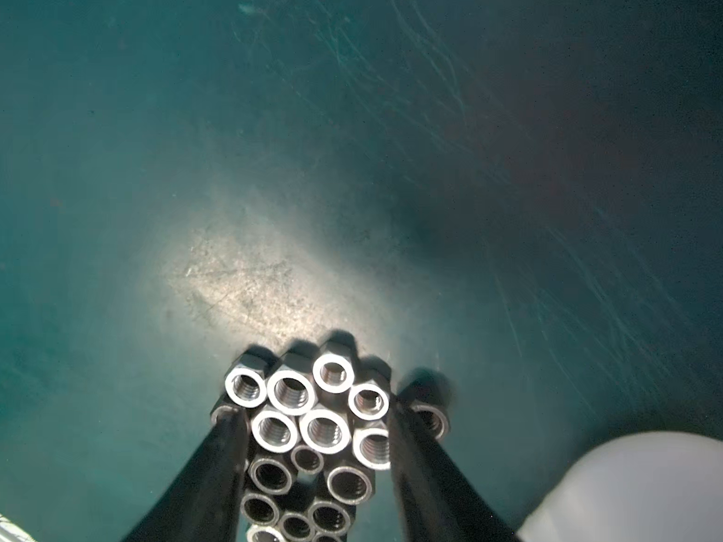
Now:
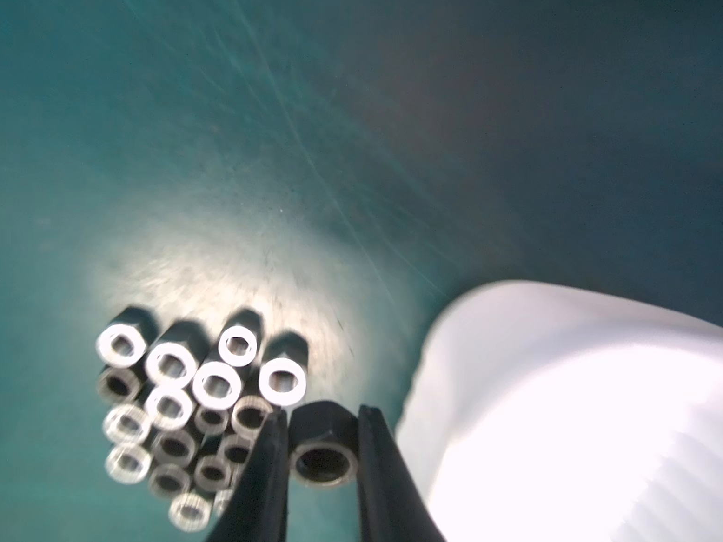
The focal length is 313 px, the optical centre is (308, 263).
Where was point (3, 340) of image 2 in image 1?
[122, 342]
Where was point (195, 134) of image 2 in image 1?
[366, 195]
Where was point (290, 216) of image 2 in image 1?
[446, 299]
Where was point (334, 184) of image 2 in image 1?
[507, 278]
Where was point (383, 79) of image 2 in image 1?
[606, 181]
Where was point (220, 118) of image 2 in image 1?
[400, 184]
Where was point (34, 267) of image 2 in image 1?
[168, 284]
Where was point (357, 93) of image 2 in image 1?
[568, 190]
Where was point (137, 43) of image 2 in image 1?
[332, 92]
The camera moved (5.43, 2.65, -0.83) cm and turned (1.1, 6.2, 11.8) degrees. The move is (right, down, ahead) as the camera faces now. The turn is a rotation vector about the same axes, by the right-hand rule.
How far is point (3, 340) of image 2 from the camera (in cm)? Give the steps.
In image 1: (122, 342)
Lens distortion: small
Without the rotation = (122, 342) rotated by (-1.1, -6.2, -11.8) degrees = (95, 397)
Parallax in x = 95 − 3 = 92 px
Pixels from centre = 95 − 308 = -213 px
Depth = (focal length × move right − pixels from centre × move ahead) / parallax = (313 × 5.43 − (-213) × (-0.83)) / 92 = (1699.59 − 176.79) / 92 = 1522.8 / 92 = 16.6 cm
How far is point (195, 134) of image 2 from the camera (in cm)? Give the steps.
In image 1: (366, 195)
Lens distortion: small, but non-square pixels can throw off triangulation
Depth by eye ≈ 13.8 cm
